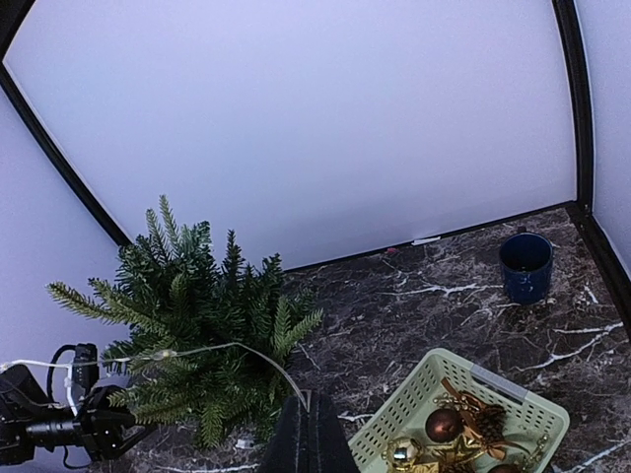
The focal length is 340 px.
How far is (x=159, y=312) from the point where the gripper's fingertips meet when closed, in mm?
219

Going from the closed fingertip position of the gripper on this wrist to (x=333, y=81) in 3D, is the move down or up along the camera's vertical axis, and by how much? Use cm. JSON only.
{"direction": "up", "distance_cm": 32.6}

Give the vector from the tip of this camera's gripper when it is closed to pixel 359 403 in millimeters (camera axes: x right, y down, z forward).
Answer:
(83, 209, 388)

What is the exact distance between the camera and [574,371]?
0.338 m

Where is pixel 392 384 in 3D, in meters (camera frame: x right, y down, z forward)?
(0.135, 0.231, 0.481)

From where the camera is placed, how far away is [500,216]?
640mm

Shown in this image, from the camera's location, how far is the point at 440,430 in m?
0.352

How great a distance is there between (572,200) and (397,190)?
0.399 metres

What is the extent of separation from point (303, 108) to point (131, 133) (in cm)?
42.4

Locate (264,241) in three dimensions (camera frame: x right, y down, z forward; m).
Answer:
(-0.103, 0.013, 0.833)

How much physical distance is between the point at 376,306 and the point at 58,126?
3.067ft

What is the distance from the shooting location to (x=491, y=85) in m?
0.485

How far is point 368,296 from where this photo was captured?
25.71 inches

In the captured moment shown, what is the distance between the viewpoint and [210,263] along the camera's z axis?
0.313 metres

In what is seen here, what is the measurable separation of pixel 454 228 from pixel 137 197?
797mm

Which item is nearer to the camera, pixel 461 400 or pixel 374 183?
pixel 461 400

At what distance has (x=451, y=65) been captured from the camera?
1.587 ft

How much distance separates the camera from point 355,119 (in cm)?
58.9

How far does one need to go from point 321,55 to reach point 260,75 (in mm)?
120

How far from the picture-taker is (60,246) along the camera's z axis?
2.502ft

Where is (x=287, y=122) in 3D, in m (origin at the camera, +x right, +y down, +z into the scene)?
(-0.036, -0.218, 0.621)

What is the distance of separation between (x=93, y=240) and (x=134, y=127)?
395 millimetres

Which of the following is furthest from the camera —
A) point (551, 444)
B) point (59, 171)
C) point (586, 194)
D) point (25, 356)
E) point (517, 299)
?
point (59, 171)

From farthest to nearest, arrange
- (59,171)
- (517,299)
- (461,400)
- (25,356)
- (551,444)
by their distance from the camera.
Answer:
(59,171) > (25,356) > (517,299) > (461,400) > (551,444)

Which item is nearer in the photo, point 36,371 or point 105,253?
point 36,371

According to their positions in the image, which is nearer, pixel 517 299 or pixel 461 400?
pixel 461 400

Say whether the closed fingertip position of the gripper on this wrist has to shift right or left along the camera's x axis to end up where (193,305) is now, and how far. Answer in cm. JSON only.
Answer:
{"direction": "left", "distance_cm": 11.2}
